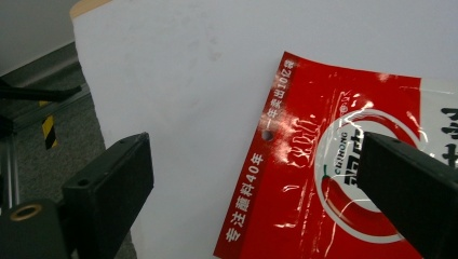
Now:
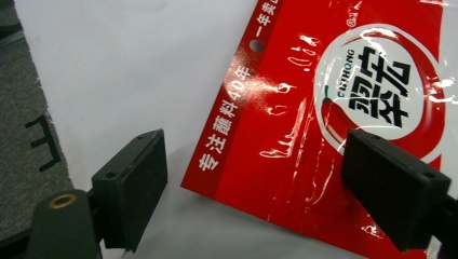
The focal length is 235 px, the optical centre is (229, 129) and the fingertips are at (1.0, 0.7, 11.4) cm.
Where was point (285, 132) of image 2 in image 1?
[293, 206]
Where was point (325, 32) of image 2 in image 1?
[323, 118]
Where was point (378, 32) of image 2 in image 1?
[367, 116]
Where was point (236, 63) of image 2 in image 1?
[251, 150]
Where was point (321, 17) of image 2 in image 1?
[319, 105]
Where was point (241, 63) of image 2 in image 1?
[256, 150]
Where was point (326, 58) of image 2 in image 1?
[324, 141]
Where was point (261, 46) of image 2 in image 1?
[271, 135]
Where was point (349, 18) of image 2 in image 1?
[342, 105]
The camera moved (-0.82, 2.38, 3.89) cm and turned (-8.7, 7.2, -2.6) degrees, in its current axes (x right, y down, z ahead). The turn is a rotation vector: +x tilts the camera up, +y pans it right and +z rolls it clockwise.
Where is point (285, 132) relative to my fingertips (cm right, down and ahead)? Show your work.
Same point in image 1: (293, 206)
Lens distortion: small
With the camera's turn undone = (293, 206) rotated by (8.7, -7.2, 2.6) degrees = (258, 169)
Disparity in y = 169 - 132 = 37 px
Pixels from centre = 169 - 129 = 40 px
Depth = (focal length * move down - pixels from centre * move ahead) / disparity = (235 * 2.38 - 40 * 3.89) / 37 = (559.3 - 155.6) / 37 = 403.7 / 37 = 10.9 cm
Right of the camera = (x - centre x) * depth / focal length = (285 - 229) * 10.9 / 235 = 2.6 cm
Down from the camera = (y - centre y) * depth / focal length = (132 - 129) * 10.9 / 235 = 0.1 cm
From the fingertips = (right, down, depth) - fingertips = (2.6, 0.1, 10.9) - (1.0, 0.7, 11.4) = (1.6, -0.6, -0.5) cm
Between the fingers? yes
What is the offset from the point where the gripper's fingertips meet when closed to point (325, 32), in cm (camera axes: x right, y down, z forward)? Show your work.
Same point in image 1: (323, 118)
Lens distortion: small
With the camera's turn undone = (323, 118) rotated by (8.7, -7.2, 2.6) degrees = (293, 86)
Disparity in y = 86 - 32 = 54 px
Pixels from centre = 86 - 129 = -43 px
Depth = (focal length * move down - pixels from centre * move ahead) / disparity = (235 * 2.38 - (-43) * 3.89) / 54 = (559.3 - (-167.27)) / 54 = 726.57 / 54 = 13.5 cm
Right of the camera = (x - centre x) * depth / focal length = (325 - 229) * 13.5 / 235 = 5.5 cm
Down from the camera = (y - centre y) * depth / focal length = (32 - 129) * 13.5 / 235 = -5.6 cm
From the fingertips = (right, down, depth) - fingertips = (5.5, -5.6, 13.5) - (1.0, 0.7, 11.4) = (4.5, -6.3, 2.1) cm
Between the fingers? no
